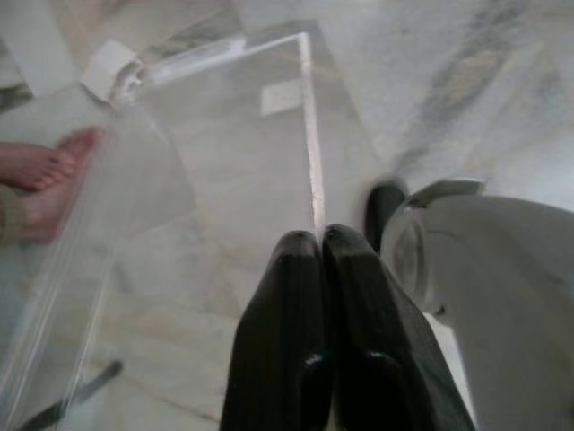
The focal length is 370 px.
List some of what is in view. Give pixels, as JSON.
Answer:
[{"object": "clear plastic bottle", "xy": [223, 152]}]

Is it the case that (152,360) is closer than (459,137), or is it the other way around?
(459,137)

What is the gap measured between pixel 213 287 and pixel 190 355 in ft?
0.541

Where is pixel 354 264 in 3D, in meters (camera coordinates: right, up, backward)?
(0.013, -0.010, -0.073)

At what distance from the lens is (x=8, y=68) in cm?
78.3

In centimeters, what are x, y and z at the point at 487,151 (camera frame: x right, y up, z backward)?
(32.5, 10.3, -60.5)

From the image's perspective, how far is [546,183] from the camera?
593 mm

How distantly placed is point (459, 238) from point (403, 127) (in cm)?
46.8

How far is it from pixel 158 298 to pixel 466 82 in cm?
70.4

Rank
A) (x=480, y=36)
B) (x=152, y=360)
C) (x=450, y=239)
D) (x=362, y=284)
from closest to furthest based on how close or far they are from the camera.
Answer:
(x=362, y=284) < (x=450, y=239) < (x=480, y=36) < (x=152, y=360)

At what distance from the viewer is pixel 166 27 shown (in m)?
0.688

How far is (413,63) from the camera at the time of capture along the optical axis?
2.039 ft

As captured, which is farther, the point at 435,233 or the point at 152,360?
the point at 152,360

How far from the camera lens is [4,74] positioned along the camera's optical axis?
0.785 metres

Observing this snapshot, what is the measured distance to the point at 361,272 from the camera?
0.071 m

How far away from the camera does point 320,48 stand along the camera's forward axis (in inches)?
25.25

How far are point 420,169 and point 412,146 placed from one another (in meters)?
0.041

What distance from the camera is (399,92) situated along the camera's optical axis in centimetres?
62.4
